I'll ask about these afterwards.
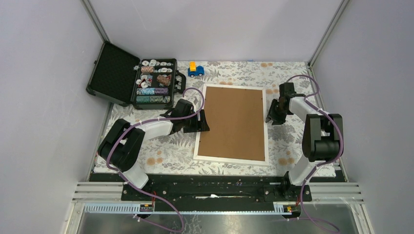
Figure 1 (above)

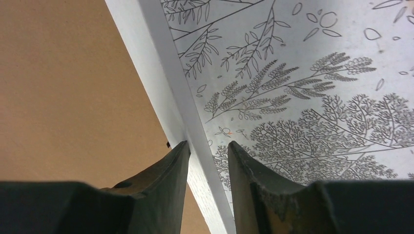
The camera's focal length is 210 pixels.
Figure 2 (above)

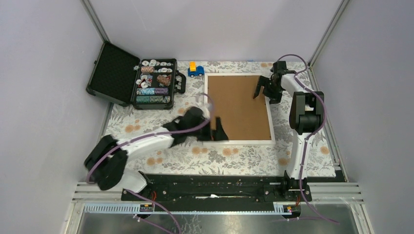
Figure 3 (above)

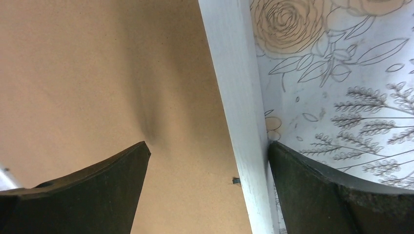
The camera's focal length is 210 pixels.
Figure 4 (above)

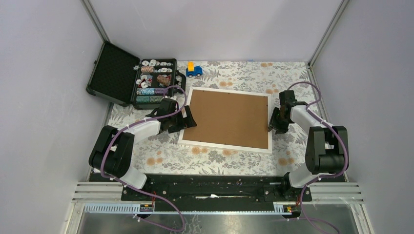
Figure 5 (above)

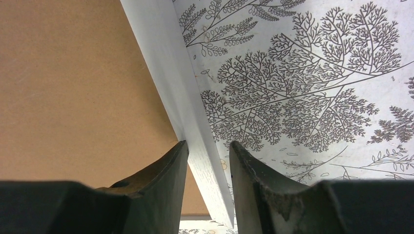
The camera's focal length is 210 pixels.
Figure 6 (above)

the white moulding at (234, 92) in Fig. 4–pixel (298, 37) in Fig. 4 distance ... 44 millimetres
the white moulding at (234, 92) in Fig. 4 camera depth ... 124 millimetres
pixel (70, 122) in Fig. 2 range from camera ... 177 millimetres
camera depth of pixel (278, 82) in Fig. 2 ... 137 millimetres
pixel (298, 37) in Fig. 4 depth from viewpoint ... 111 millimetres
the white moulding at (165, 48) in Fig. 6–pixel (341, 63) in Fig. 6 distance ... 108 millimetres
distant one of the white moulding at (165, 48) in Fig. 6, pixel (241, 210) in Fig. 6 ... the white moulding at (165, 48) in Fig. 6
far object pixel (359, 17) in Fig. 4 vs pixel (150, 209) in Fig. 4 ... pixel (150, 209) in Fig. 4
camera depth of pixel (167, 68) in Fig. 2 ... 142 millimetres
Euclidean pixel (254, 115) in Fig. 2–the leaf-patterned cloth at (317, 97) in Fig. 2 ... 43 millimetres
